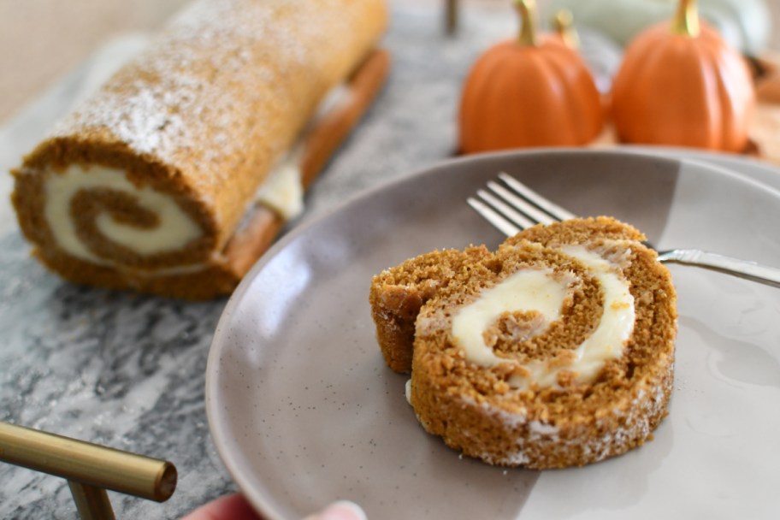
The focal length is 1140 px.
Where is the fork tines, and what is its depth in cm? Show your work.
Pixel: (515, 205)
Opposite edges: (469, 197), (573, 217)
Apparent size = √((573 − 469)² + (217 − 197)²) = 106 px
Real size ≈ 3.7 cm
Distance = focal length × real size ÷ apparent size = 1140 × 3.7 ÷ 106 = 39.8 cm
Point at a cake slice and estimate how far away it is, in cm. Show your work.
Pixel: (546, 348)
Opposite edges: (413, 407), (672, 292)
Apparent size = √((672 − 413)² + (407 − 292)²) = 283 px
Real size ≈ 8.2 cm
Distance = focal length × real size ÷ apparent size = 1140 × 8.2 ÷ 283 = 33.0 cm
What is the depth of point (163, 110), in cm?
43.6
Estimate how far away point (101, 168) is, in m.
0.425
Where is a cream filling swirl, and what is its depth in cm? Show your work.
Pixel: (549, 307)
Opposite edges: (452, 334), (633, 307)
Apparent size = √((633 − 452)² + (334 − 307)²) = 183 px
Real size ≈ 5.4 cm
Distance = focal length × real size ÷ apparent size = 1140 × 5.4 ÷ 183 = 33.6 cm
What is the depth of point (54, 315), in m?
0.444
